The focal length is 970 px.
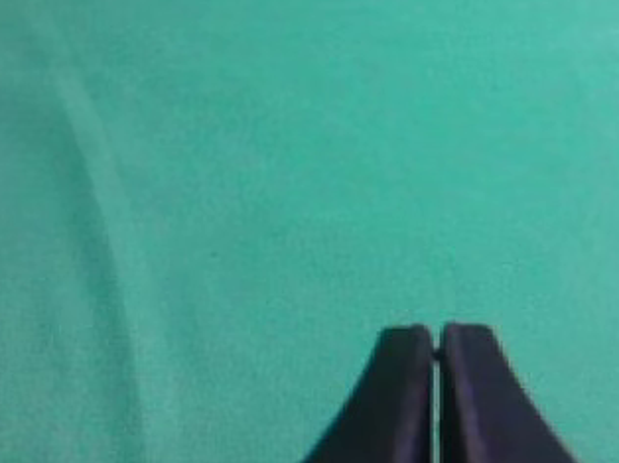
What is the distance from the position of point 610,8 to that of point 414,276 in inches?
6.43

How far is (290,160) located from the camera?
0.346 meters

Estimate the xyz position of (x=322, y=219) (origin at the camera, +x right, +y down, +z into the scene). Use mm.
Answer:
(4, -4, 323)

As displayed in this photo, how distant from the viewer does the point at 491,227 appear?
0.307m

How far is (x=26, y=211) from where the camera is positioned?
347 mm

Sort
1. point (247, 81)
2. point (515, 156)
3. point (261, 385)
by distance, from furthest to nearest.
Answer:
point (247, 81) > point (515, 156) > point (261, 385)

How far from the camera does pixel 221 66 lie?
1.292 ft

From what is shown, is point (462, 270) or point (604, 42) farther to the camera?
point (604, 42)

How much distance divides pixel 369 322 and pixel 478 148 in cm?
8.3

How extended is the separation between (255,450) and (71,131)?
0.162 metres

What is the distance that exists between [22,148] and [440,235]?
0.531 ft

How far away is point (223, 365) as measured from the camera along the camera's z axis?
287 millimetres

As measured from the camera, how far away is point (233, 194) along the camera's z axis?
338 mm

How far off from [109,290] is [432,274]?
10.1cm

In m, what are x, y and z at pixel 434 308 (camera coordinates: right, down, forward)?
(0.037, 0.023, 0.288)

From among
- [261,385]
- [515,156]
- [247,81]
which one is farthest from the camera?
[247,81]

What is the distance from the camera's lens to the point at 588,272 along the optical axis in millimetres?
288

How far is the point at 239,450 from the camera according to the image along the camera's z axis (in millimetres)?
267

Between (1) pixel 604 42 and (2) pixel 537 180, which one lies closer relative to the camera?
(2) pixel 537 180

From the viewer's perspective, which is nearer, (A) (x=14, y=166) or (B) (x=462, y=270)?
(B) (x=462, y=270)

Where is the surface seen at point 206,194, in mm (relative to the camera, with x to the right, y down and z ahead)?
(-35, -13, 341)

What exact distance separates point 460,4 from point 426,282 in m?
0.156

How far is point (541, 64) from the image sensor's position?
14.34 inches
